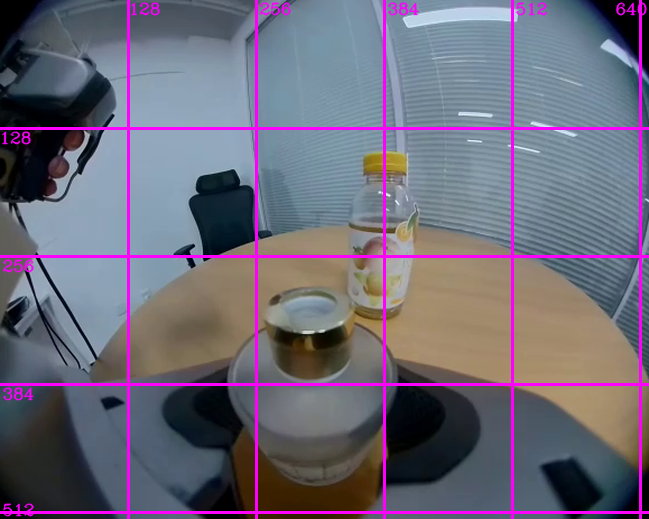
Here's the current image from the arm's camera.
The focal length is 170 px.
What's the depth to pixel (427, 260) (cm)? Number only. 34.0
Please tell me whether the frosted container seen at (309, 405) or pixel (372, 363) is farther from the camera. pixel (372, 363)
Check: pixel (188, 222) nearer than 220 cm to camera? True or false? True
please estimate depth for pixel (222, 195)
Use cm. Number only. 116.9
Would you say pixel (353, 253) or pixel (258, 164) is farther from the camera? pixel (258, 164)
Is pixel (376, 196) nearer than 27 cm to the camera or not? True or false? True
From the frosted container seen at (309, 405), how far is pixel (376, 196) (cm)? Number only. 15.9
